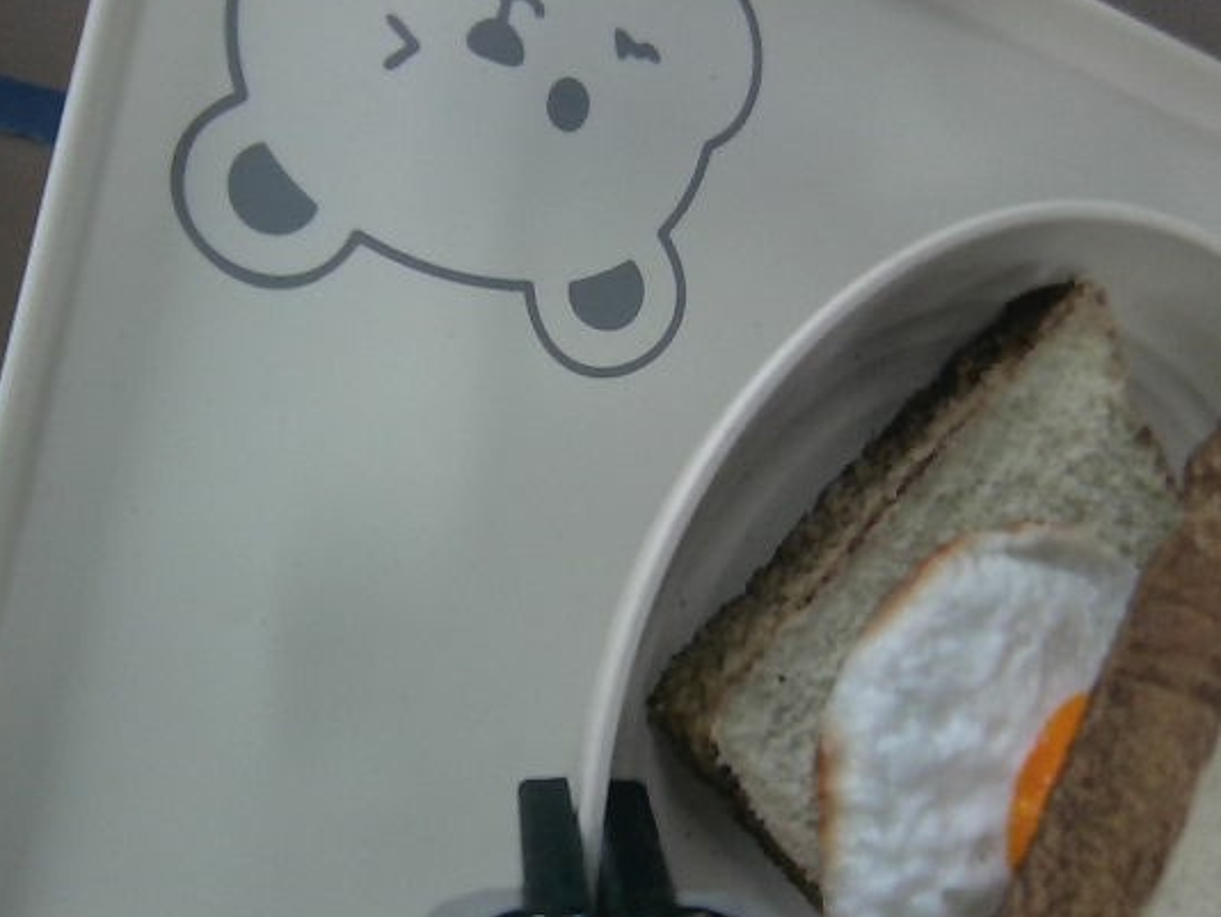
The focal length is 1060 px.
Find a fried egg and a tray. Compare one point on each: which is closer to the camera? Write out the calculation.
Fried egg: at (954, 707), depth ≈ 16.5 cm
Tray: at (323, 488), depth ≈ 20.3 cm
Compare the depths: 16.5 < 20.3
Closer: fried egg
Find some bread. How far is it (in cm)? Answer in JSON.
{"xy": [1025, 431], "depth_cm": 17.6}
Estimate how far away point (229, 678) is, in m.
0.200
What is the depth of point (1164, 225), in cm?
18.2
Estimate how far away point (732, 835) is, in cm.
19.1
